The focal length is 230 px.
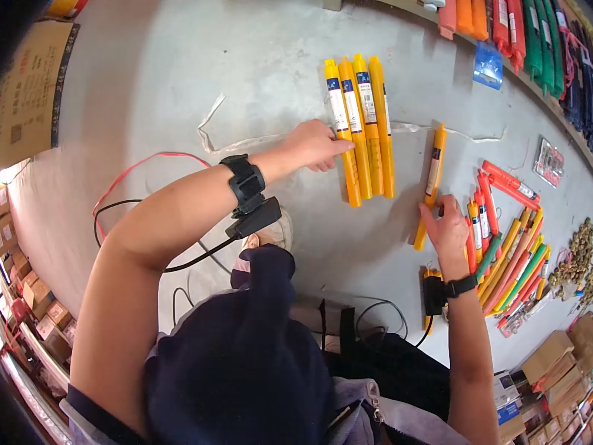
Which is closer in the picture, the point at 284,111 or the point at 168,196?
the point at 168,196

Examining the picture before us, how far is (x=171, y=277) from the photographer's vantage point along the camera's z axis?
525mm

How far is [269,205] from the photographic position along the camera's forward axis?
27.7cm

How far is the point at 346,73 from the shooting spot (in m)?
0.290

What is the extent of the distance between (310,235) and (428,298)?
0.805 feet

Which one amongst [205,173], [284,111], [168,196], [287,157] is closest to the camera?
[168,196]

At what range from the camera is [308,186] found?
0.385 meters

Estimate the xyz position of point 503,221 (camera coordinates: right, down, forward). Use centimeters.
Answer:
(47.3, -0.5, 36.4)

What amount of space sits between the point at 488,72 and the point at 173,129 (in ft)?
1.733

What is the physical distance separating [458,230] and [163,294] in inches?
27.94

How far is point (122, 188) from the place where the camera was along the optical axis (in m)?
0.419

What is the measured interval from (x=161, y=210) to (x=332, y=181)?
0.907 ft

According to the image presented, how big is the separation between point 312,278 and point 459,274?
0.292 metres

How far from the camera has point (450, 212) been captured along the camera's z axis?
0.310 metres

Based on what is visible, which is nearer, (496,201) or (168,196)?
(168,196)

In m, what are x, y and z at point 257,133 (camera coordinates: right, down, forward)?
(-0.067, -0.149, 0.359)

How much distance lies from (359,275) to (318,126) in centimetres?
31.2

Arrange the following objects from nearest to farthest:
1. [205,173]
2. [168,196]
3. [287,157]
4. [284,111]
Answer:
[168,196] < [205,173] < [287,157] < [284,111]

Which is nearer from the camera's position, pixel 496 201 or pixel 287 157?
pixel 287 157

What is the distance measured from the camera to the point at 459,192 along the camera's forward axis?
35.8 cm

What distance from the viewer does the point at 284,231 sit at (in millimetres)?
393

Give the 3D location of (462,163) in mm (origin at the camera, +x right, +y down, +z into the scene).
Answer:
(310, -113, 336)

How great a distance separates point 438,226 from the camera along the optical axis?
326 mm
